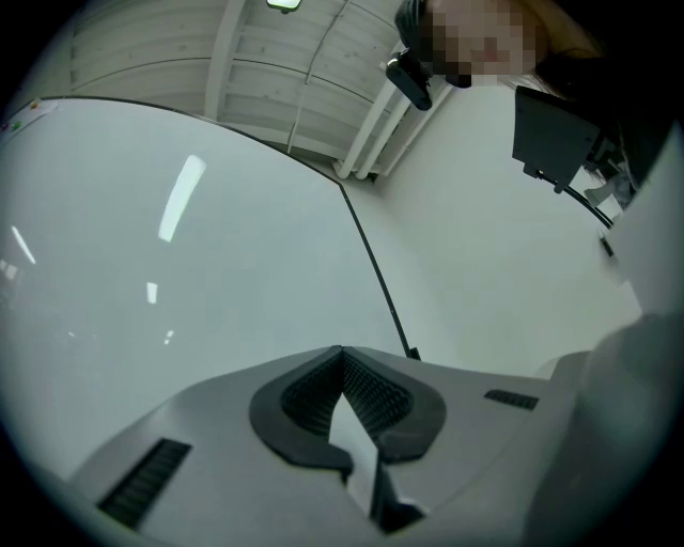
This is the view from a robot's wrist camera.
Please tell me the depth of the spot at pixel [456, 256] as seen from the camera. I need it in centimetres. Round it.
Roughly 99 cm
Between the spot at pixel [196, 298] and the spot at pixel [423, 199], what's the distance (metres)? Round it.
Roughly 1.50 m
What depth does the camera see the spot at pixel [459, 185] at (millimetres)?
Roughly 941 mm
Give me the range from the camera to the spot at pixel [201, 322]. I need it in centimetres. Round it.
Roughly 13 cm
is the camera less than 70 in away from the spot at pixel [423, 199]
Yes
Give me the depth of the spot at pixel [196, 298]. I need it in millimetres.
Roughly 140 mm
